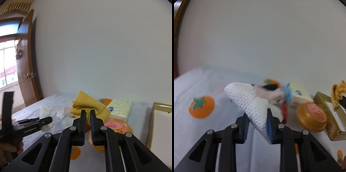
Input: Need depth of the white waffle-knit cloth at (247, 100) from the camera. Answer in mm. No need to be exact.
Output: 112 millimetres
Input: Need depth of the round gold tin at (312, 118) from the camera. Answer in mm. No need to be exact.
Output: 171 millimetres
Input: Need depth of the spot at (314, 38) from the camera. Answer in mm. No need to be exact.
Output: 311 millimetres
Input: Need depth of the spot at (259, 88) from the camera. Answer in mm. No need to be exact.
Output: 209 millimetres
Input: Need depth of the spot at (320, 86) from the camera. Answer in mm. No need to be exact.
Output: 451 millimetres
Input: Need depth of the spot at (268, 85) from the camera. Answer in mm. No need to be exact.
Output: 284 millimetres
